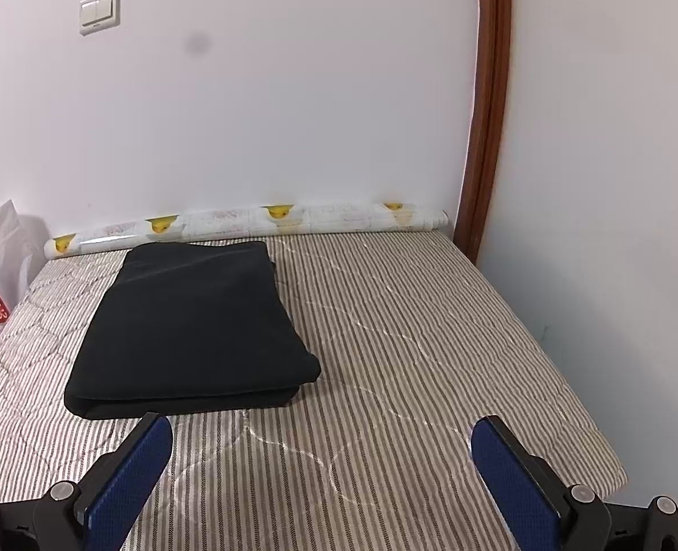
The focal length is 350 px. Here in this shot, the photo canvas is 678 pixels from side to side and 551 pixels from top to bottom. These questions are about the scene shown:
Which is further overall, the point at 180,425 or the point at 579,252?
the point at 579,252

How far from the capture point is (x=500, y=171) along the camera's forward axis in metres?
0.72

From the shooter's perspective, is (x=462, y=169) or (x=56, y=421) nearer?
(x=56, y=421)

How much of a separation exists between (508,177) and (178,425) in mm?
758

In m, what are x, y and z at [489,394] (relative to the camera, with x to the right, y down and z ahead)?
(0.179, 0.136, 0.376)

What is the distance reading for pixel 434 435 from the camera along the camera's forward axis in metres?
0.33

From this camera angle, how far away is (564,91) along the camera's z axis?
482mm

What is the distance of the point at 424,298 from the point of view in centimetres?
56.2

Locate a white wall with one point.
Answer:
(629,212)

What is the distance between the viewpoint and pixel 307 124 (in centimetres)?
66.8

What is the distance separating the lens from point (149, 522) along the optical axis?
230 mm

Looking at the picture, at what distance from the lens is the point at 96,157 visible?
0.59 meters

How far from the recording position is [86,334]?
0.39 metres

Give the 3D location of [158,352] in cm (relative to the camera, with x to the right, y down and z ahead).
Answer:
(-21.3, 8.8, 37.6)

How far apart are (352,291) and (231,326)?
216 mm

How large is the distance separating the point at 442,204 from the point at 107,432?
0.79 meters

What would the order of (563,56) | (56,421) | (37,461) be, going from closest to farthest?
1. (37,461)
2. (56,421)
3. (563,56)

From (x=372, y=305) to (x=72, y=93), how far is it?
2.406 ft
